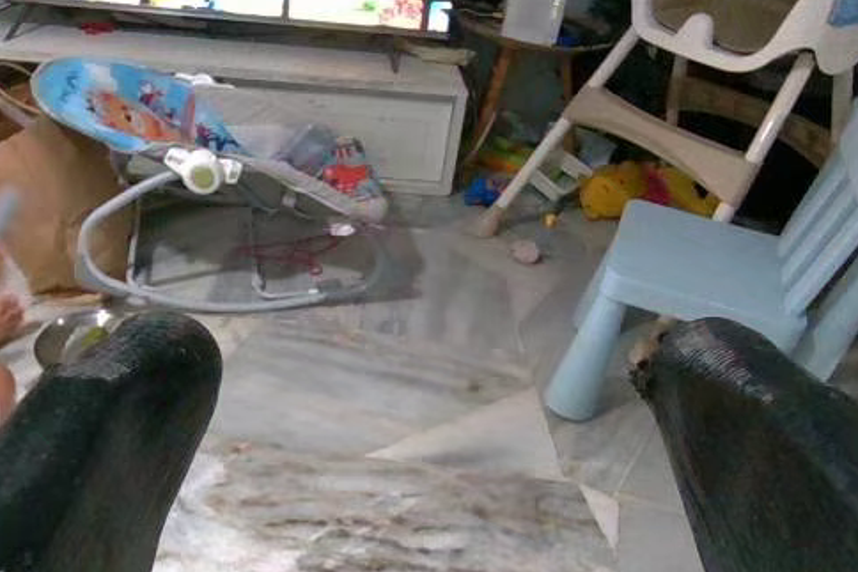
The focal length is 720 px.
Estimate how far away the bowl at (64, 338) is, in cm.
132.4
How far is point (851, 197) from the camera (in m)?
1.00
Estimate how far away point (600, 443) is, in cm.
115.7
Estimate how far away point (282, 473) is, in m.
1.05
